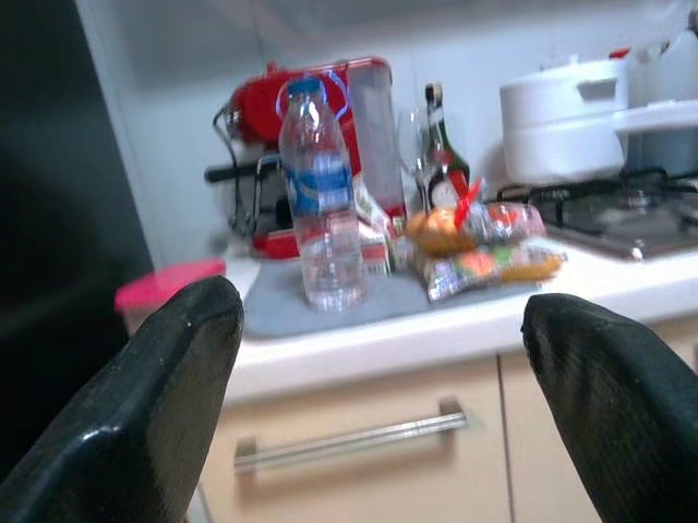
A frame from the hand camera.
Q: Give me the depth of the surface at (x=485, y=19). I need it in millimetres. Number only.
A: 876
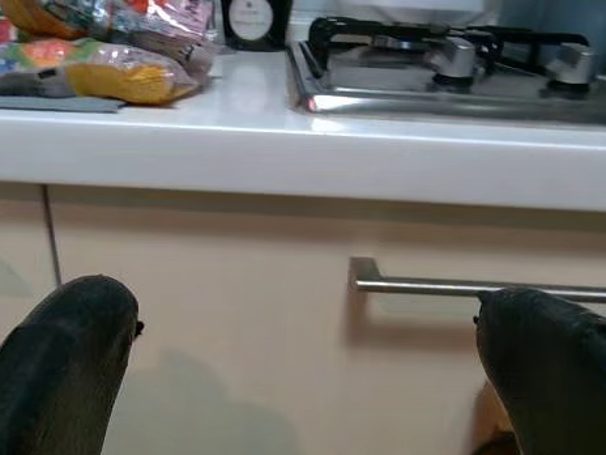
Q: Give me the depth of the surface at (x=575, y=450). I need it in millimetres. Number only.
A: 77
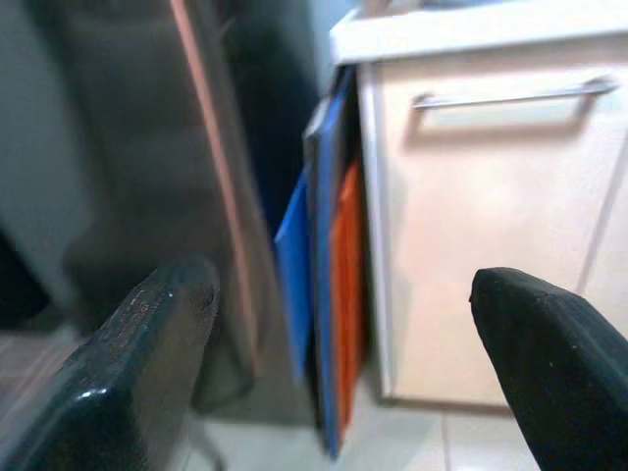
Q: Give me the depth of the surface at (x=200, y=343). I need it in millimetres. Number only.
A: 91
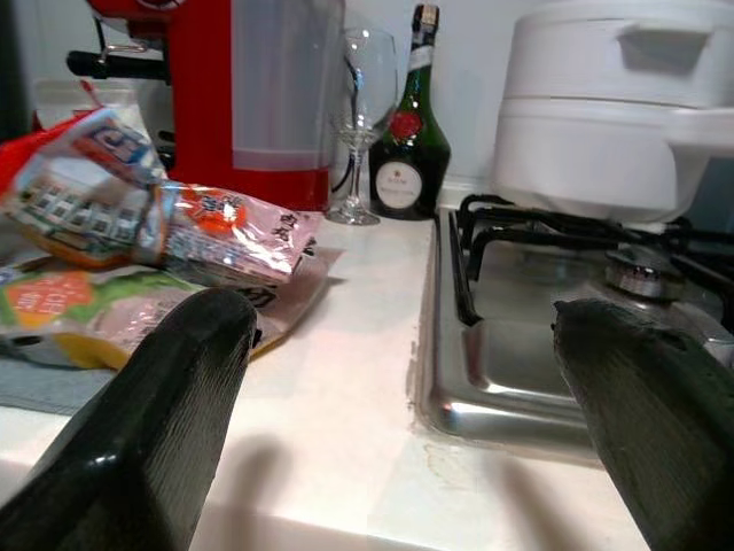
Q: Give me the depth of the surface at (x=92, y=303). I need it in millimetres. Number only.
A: 176
